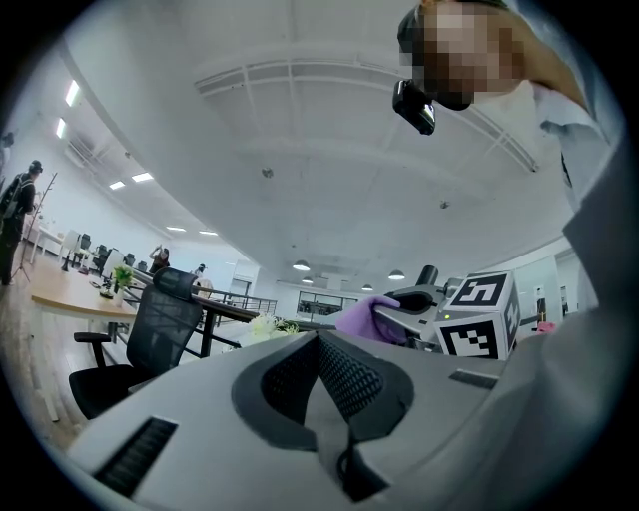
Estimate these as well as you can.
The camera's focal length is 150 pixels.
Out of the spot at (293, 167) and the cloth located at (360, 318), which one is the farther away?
The spot at (293, 167).
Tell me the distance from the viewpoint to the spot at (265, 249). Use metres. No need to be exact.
Approx. 4.87 metres.
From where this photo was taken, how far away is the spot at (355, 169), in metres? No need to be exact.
Approx. 2.58 metres.
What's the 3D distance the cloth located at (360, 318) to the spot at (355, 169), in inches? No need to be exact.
Approx. 117 inches.
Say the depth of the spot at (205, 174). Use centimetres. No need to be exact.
Approx. 195 centimetres.
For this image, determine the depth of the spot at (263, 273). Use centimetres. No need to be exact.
Approx. 575 centimetres.
